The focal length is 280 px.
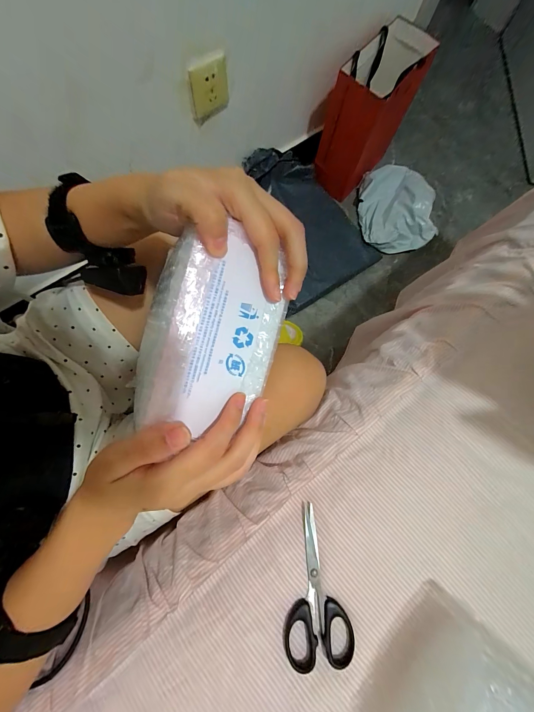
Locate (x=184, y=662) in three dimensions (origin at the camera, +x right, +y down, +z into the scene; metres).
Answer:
(-0.077, 0.285, 0.258)

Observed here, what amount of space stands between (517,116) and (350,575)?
4.684 feet

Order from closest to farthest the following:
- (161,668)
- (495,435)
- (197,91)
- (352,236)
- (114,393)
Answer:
(161,668) < (495,435) < (114,393) < (197,91) < (352,236)

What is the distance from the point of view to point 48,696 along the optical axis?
0.260 metres

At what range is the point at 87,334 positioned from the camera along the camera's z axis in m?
0.366

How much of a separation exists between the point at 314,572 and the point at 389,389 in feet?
0.710

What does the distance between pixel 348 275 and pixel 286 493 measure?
2.449ft

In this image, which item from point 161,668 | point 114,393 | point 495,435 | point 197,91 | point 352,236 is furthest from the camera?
point 352,236

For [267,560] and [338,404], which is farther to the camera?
[338,404]

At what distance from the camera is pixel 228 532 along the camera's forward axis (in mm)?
302

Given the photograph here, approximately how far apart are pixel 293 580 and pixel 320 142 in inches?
44.63

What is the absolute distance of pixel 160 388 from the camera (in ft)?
0.583

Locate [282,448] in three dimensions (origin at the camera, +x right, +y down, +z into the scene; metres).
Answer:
(0.019, 0.116, 0.348)

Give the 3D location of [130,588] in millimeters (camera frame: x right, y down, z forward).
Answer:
(-150, 255, 305)

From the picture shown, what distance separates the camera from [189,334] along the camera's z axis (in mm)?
182

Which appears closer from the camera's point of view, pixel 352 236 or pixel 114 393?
pixel 114 393

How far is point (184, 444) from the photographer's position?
0.168m

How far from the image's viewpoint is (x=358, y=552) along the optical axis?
287 millimetres

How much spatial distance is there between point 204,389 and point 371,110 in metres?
0.965

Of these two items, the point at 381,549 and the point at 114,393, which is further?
the point at 114,393

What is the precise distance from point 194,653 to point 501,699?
24.4 centimetres

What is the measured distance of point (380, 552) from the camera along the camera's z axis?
28.7 cm

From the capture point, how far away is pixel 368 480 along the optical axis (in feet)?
0.995
